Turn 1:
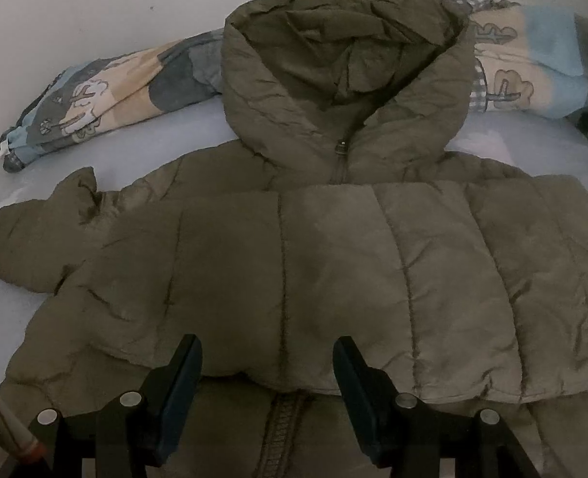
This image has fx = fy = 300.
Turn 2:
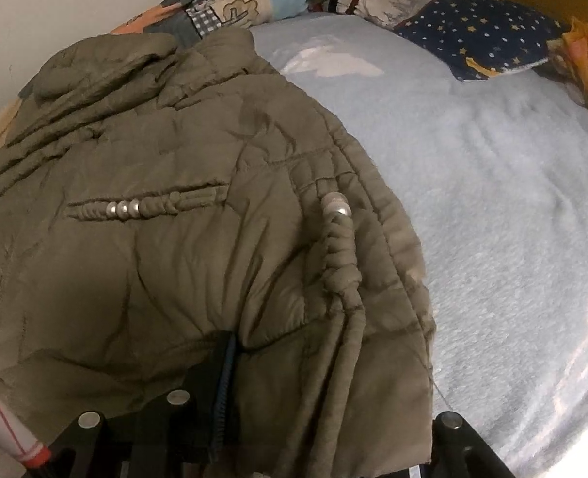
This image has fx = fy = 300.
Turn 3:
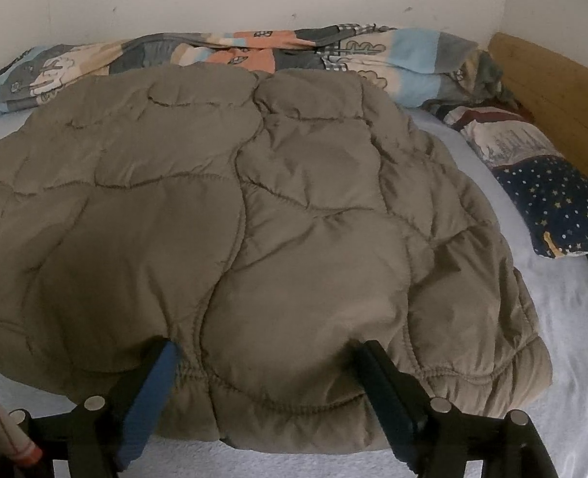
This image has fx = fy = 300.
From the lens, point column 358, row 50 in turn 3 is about 663 millimeters away.
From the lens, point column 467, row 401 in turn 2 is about 102 millimeters away.
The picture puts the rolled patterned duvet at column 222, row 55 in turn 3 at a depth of 613 millimeters.
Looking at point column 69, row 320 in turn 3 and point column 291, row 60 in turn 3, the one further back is point column 291, row 60 in turn 3.
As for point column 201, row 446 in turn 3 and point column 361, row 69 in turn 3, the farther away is point column 361, row 69 in turn 3.
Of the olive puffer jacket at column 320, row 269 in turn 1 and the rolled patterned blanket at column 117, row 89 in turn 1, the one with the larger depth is the rolled patterned blanket.
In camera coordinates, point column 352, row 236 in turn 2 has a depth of 118 millimeters.
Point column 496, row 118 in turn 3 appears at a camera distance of 635 millimeters.
